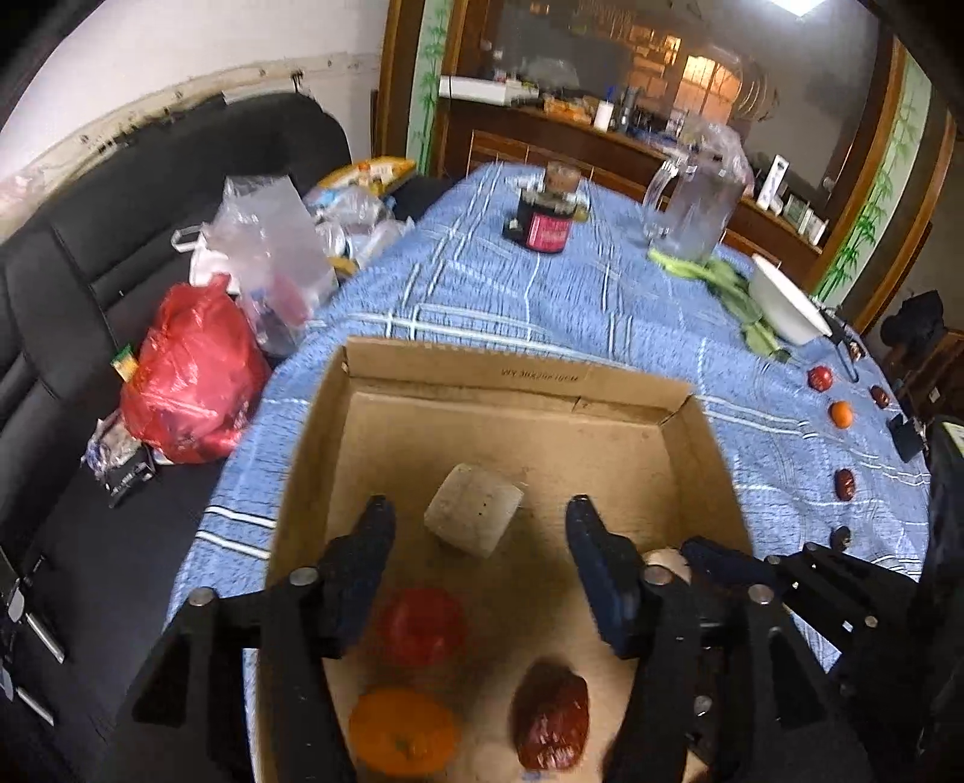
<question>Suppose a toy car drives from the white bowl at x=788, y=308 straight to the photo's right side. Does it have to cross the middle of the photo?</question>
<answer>no</answer>
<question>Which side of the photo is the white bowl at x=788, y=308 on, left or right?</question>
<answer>right</answer>
